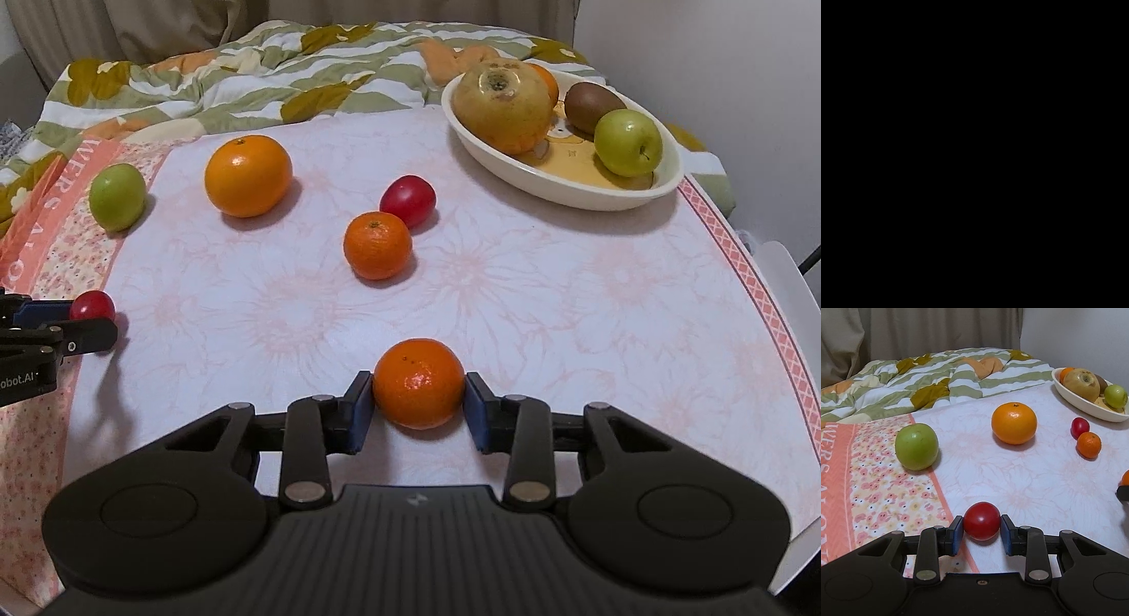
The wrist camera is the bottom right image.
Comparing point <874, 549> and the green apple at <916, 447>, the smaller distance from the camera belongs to point <874, 549>.
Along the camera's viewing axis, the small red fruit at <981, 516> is 139 mm out.
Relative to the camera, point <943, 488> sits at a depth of 199 mm.
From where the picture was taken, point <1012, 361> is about 926 mm away.
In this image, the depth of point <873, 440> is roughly 255 mm.
